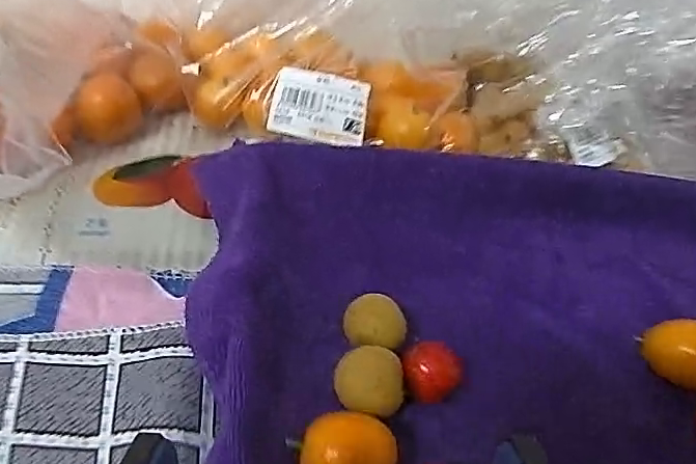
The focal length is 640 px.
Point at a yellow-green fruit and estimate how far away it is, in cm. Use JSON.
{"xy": [366, 376], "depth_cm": 23.7}
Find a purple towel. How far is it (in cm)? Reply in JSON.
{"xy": [539, 268], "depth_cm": 30.9}
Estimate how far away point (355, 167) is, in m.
0.301
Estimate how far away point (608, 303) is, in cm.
29.8
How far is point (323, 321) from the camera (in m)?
0.269
